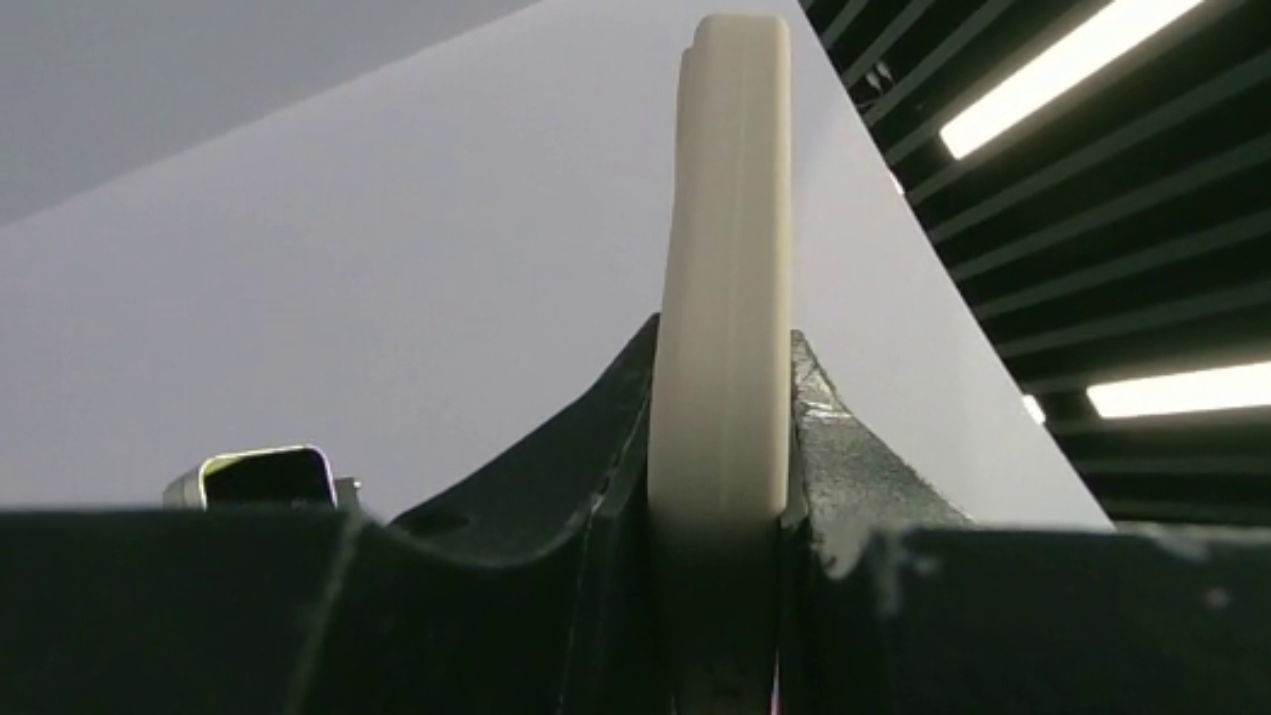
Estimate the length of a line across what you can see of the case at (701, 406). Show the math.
Actual size ≈ 1.2 cm
Edge pixels: (653, 403), (788, 413)
Size in the image = sqrt((788 - 653)^2 + (413 - 403)^2) = 135 px
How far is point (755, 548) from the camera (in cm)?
8.2
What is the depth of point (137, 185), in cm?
75.5
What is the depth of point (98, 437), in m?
0.705
